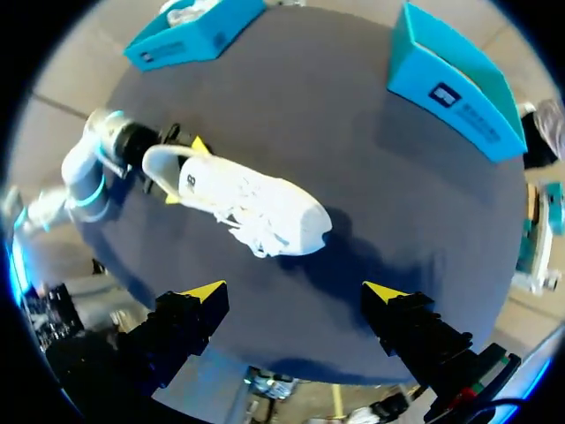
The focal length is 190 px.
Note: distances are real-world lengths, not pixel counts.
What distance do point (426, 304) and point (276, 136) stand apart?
0.308m

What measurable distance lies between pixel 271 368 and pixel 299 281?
0.225 m

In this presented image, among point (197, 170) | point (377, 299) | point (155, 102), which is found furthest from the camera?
point (155, 102)

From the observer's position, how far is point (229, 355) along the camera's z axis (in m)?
0.303

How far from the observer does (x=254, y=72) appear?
0.299 meters

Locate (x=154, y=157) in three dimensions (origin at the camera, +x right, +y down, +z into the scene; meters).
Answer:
(-0.197, -0.083, 0.195)

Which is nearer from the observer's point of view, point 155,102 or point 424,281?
point 424,281

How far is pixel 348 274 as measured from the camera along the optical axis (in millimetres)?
290

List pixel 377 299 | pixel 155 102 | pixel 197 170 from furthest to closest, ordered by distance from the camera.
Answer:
pixel 155 102
pixel 197 170
pixel 377 299

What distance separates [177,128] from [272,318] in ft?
1.254

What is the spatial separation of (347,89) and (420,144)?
6.96 inches

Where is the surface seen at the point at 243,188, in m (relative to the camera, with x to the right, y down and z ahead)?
(-0.061, -0.034, 0.210)

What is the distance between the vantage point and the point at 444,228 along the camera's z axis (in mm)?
277

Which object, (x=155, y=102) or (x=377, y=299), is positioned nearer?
(x=377, y=299)

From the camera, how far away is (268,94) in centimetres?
29.7

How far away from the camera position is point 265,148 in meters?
0.298

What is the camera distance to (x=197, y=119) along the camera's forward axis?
30.7 cm

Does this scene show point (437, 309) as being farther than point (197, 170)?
Yes

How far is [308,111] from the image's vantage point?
0.962 feet

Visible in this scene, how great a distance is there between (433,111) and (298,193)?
1.139 feet

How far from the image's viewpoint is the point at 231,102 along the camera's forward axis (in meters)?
0.302

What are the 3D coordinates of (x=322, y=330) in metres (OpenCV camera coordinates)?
(0.050, 0.207, 0.292)

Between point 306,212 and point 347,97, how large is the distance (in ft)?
0.785
